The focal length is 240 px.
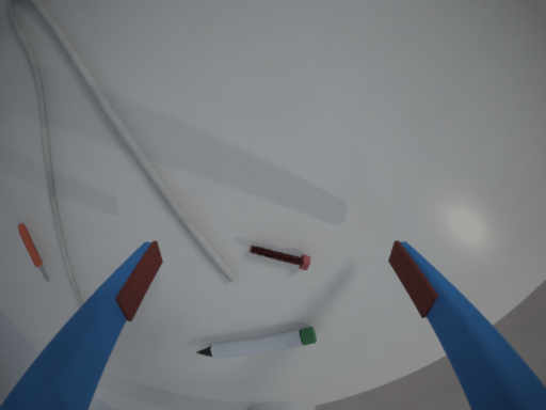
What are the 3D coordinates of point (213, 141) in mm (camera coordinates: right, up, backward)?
(-27, 29, -106)

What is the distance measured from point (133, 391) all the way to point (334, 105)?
1.381 ft

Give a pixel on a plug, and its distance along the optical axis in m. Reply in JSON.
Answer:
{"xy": [31, 249], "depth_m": 0.130}

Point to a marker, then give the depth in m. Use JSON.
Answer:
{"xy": [261, 344], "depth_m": 0.149}

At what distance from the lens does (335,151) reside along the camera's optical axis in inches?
4.19

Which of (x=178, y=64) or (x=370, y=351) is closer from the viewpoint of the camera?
(x=178, y=64)

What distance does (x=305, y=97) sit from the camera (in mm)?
97

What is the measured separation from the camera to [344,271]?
134 mm

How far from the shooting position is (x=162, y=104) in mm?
98

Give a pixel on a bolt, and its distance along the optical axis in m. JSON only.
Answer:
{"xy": [282, 255], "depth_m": 0.123}

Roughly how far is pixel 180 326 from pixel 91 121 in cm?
15.2

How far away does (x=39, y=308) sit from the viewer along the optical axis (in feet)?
0.577

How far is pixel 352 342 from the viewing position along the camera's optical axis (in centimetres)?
16.3

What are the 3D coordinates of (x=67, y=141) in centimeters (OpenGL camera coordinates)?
(-12.3, 3.8, -10.3)

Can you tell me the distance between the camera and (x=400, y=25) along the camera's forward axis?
0.080 m

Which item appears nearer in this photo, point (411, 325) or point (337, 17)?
point (337, 17)

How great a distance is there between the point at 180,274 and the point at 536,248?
1.050 ft

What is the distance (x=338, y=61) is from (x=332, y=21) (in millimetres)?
19

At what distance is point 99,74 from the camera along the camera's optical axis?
3.54 inches
